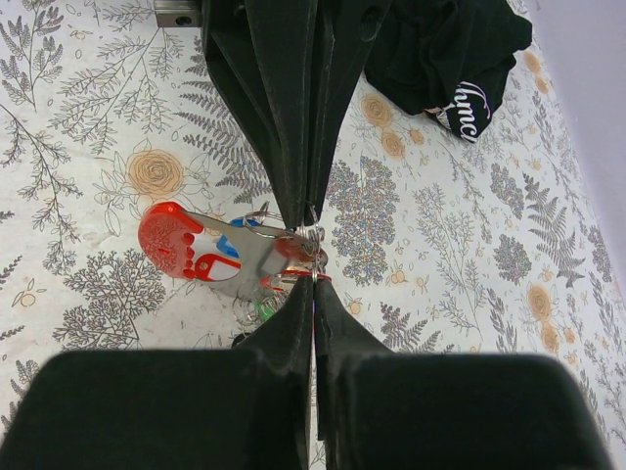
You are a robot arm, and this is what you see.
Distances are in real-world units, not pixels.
The distance from the spot at (135, 76) to the spot at (235, 244) is 21.3 cm.
Depth comparison of the spot at (120, 265) and the spot at (135, 76): the farther is the spot at (135, 76).
In this image, the depth of the spot at (69, 239) is roughly 24.8 cm.
How much farther the spot at (443, 63) is than the spot at (141, 125) from the camera: 9.0 cm.
Measured from the camera, the closer of the spot at (87, 55) and the spot at (235, 244) is the spot at (235, 244).
